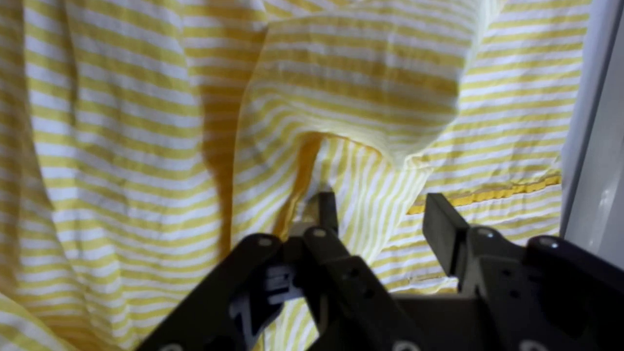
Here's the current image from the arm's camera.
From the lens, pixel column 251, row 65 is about 15.3 cm away.
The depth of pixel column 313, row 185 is 16.0 cm.
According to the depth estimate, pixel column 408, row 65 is 11.8 cm from the camera.
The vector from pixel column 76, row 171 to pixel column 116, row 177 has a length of 1.5 cm.
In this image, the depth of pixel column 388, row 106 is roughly 12.4 cm.
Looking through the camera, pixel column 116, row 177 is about 13.0 cm away.
